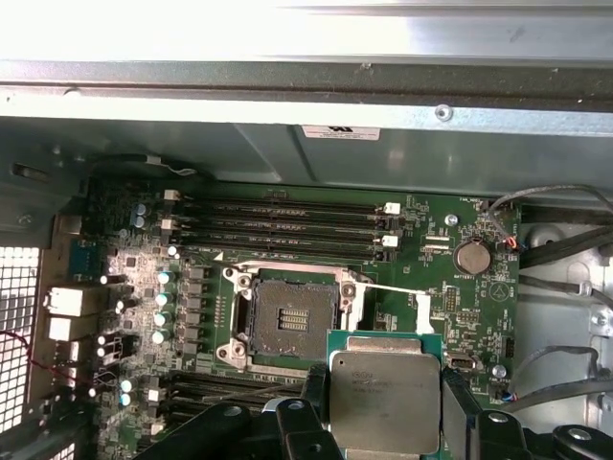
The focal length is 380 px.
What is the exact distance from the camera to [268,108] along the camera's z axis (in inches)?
4.45

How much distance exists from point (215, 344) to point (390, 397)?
0.151 meters

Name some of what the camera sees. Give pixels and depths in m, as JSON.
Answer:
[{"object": "green motherboard", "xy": [450, 307], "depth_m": 0.244}, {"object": "cpu", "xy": [385, 403], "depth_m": 0.146}, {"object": "square socket", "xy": [288, 321], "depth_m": 0.254}]

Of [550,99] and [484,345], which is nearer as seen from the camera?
[550,99]

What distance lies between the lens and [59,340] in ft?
0.847

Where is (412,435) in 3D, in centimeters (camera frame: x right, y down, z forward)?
(4.1, 7.6, 14.4)

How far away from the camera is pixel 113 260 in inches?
10.82

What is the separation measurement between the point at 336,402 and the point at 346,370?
0.52 inches

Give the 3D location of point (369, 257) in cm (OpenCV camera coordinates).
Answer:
(4.2, 1.3, 24.8)

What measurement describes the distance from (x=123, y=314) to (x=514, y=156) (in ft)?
0.864

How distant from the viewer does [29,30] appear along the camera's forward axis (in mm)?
302

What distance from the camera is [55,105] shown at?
4.85 inches

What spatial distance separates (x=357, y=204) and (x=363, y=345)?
0.119 metres

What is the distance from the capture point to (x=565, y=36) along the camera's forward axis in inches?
9.89

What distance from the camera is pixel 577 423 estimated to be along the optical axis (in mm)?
245

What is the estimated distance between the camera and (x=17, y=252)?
0.227 metres

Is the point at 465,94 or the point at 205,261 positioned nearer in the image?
the point at 465,94
